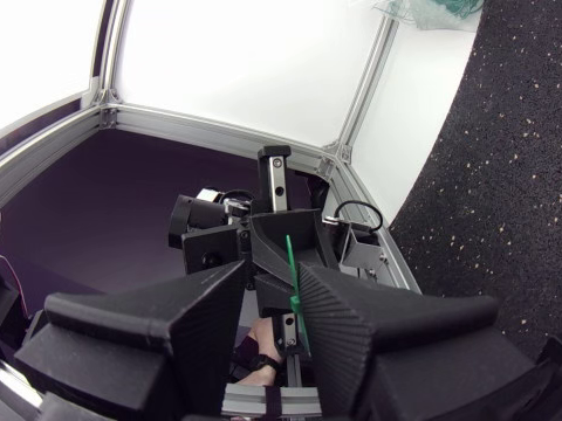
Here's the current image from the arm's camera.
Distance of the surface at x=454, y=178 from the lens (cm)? The depth is 33.5 cm.
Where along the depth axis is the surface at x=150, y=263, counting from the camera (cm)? Depth: 136.2 cm.
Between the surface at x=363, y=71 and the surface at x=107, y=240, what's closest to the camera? The surface at x=363, y=71 is closer to the camera.
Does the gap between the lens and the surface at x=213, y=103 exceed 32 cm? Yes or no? yes
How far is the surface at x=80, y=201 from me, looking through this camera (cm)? 139.8 cm, roughly.
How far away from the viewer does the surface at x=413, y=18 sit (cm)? Roughly 38.7 cm.
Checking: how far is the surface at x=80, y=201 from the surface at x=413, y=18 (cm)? Looks like 192.6 cm.
